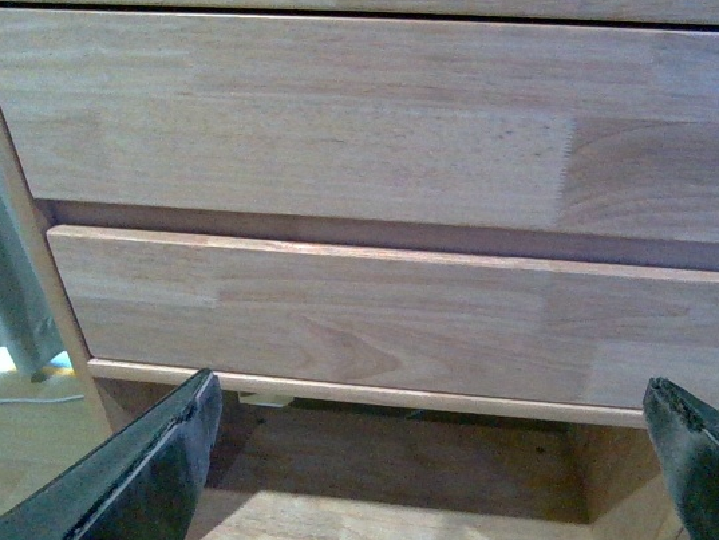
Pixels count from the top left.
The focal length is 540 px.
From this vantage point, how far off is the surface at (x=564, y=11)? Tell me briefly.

The depth of the surface at (x=564, y=11) is 29.7 centimeters.

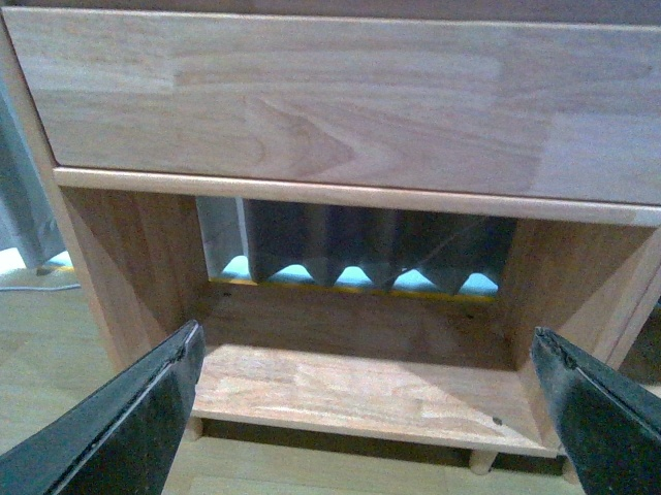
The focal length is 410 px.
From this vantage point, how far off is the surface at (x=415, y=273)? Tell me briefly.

The depth of the surface at (x=415, y=273) is 89.2 centimeters.

